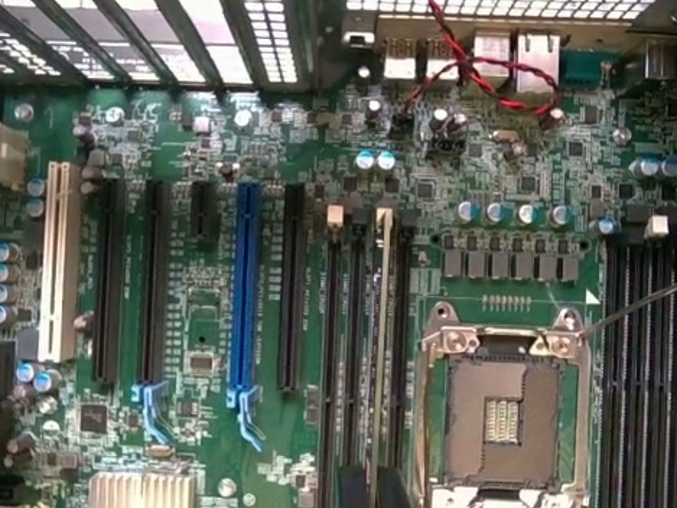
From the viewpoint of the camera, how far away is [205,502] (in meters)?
0.25

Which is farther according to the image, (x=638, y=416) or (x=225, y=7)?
(x=638, y=416)

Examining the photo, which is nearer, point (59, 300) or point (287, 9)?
point (287, 9)

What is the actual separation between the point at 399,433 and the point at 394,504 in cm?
13.6

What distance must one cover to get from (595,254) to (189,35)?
0.633 feet

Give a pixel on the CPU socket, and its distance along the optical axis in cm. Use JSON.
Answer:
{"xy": [501, 417], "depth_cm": 25.1}

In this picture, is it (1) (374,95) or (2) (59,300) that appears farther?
(1) (374,95)

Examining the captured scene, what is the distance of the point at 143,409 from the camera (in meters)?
0.24

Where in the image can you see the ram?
(381, 338)

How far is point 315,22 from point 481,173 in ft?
0.32

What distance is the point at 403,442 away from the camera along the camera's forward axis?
9.82 inches

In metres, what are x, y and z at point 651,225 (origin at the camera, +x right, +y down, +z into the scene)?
(0.131, -0.012, 0.239)

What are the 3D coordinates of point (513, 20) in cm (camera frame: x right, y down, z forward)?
(6.8, -9.0, 22.4)

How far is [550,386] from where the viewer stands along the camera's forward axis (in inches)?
9.90

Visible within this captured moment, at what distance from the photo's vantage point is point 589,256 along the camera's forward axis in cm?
25.6

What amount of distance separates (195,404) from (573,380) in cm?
16.9

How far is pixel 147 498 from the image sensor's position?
9.52 inches

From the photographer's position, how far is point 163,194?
9.79 inches

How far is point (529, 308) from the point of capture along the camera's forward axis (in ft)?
0.83
